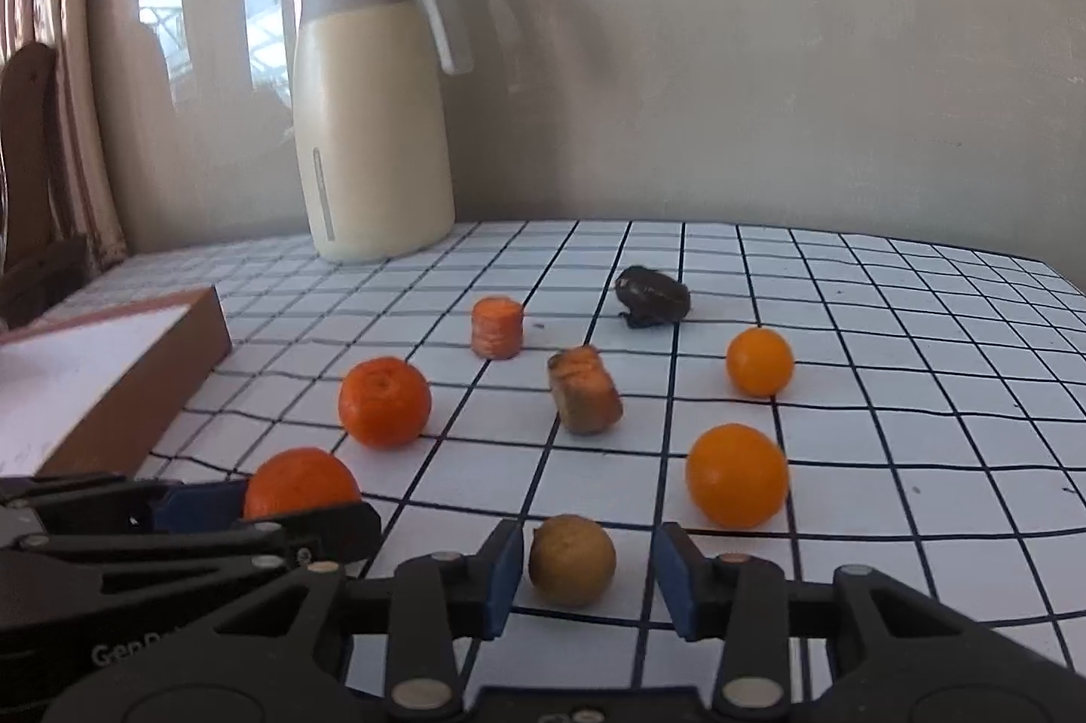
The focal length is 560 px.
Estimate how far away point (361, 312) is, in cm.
35.7
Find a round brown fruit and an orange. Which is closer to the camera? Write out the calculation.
Round brown fruit: at (571, 564), depth ~ 13.4 cm
Orange: at (735, 468), depth ~ 17.6 cm
Compare the depths: 13.4 < 17.6
Answer: round brown fruit
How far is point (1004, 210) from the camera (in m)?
0.438
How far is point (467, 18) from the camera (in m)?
0.438
